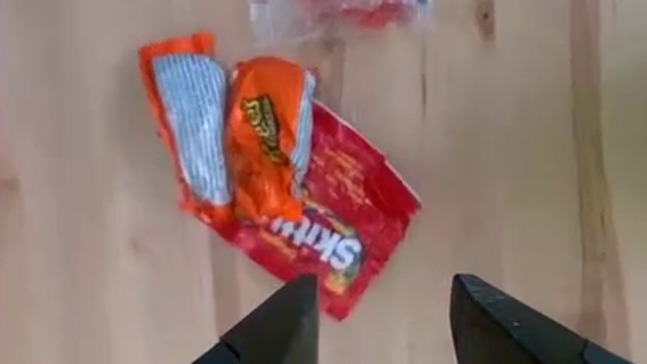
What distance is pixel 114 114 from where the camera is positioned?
9.47 inches

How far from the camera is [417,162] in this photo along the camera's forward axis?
0.23m

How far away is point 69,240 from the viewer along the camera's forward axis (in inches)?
9.60

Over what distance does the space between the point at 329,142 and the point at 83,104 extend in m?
0.11

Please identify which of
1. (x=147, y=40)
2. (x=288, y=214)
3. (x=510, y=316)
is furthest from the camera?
(x=147, y=40)

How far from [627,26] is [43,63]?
25.7 cm

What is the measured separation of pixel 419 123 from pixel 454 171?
0.03 meters

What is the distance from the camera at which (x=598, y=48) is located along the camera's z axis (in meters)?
0.22

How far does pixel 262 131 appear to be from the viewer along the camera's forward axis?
216mm

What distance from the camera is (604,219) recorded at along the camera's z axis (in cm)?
22.1

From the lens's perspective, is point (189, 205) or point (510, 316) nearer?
point (510, 316)

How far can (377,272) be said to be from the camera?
0.23 meters

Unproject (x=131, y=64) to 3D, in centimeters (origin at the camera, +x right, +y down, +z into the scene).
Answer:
(-8.5, -5.2, 23.9)

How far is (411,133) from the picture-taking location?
8.98 inches

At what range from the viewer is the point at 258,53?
23.3cm

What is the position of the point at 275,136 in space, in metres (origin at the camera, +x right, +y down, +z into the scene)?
(-0.019, -0.018, 0.215)

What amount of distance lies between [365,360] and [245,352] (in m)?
0.17

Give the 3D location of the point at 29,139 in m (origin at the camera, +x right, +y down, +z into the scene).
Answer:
(-0.134, -0.019, 0.245)

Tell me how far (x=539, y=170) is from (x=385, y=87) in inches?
3.00

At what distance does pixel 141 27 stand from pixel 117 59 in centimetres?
1.8

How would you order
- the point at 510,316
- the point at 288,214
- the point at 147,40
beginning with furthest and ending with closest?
the point at 147,40 > the point at 288,214 > the point at 510,316

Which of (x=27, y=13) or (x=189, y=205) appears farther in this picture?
(x=27, y=13)

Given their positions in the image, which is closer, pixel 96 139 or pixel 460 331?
pixel 460 331
